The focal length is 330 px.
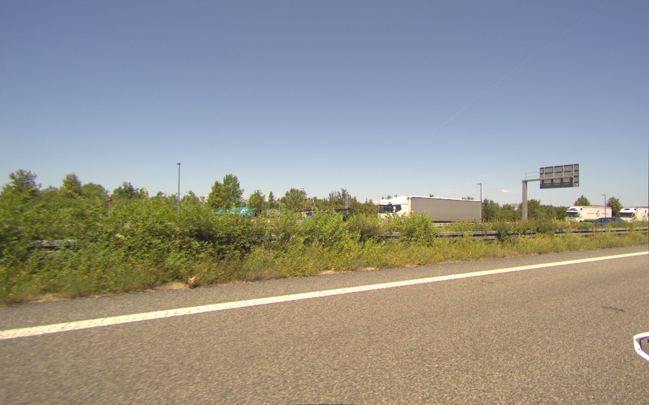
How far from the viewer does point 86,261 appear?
5.88 metres

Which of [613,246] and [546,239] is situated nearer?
[546,239]

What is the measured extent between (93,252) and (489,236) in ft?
41.3

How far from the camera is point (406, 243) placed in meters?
10.1

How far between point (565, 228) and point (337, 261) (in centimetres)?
1165

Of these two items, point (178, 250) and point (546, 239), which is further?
point (546, 239)

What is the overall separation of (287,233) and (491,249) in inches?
268

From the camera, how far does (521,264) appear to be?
351 inches

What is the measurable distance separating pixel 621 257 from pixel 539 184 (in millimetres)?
43697

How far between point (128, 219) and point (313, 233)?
416 cm

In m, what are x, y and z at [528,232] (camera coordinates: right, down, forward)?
(8.40, 1.11, 13.86)

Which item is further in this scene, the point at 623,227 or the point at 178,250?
the point at 623,227

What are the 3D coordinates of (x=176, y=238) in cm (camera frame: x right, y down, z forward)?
(-310, 66, 687)

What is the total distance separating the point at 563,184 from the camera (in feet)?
150

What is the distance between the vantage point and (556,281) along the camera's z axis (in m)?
6.93

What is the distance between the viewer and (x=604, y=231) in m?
16.6

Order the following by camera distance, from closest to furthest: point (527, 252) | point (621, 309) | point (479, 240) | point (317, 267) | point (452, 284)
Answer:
point (621, 309) < point (452, 284) < point (317, 267) < point (527, 252) < point (479, 240)

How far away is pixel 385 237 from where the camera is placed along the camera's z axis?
9.95m

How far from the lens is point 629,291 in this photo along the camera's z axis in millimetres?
6265

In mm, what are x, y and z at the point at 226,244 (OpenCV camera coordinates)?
(-2225, 832, 7357)

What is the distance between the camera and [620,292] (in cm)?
620

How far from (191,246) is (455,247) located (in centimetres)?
761

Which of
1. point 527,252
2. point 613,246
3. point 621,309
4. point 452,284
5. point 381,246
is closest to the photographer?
point 621,309
